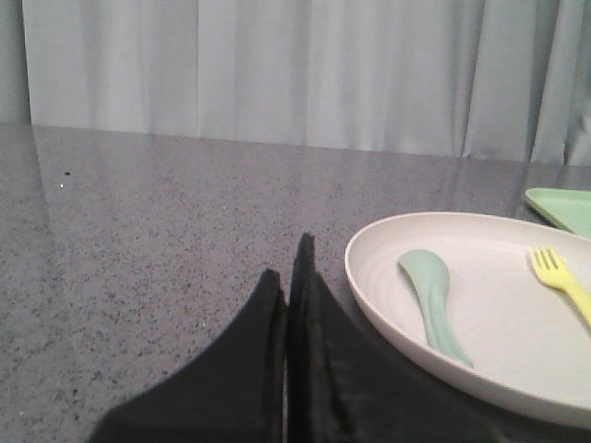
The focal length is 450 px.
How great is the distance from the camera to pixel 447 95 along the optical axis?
28.80 inches

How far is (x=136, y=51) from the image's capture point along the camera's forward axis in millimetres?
732

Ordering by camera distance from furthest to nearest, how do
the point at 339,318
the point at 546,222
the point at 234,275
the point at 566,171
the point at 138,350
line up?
the point at 566,171, the point at 546,222, the point at 234,275, the point at 138,350, the point at 339,318

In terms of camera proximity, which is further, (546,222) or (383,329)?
(546,222)

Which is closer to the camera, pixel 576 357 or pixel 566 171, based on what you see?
pixel 576 357

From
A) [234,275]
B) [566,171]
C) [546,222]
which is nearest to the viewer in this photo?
[234,275]

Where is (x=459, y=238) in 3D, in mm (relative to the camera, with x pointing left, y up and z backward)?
(-143, -33, -398)

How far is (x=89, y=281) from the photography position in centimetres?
32.0

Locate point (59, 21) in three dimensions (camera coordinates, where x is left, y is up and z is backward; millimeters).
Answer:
(375, 284, -723)

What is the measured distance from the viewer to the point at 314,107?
2.461 feet

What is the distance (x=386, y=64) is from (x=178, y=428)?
72.6 centimetres

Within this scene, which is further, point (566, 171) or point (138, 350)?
point (566, 171)

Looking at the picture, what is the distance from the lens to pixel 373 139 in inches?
30.04

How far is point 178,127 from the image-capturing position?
2.535ft

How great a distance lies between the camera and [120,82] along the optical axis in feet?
2.465

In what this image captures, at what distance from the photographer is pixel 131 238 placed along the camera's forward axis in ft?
1.278

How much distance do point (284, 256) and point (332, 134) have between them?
424mm

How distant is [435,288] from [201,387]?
0.884 feet

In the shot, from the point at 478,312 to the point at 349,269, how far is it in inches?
3.82

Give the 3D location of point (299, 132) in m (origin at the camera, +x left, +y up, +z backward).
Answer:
(-0.006, 0.116, -0.766)

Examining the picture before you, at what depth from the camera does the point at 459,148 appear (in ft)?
2.491

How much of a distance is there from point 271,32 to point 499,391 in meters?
0.627

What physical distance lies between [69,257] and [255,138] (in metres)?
0.459
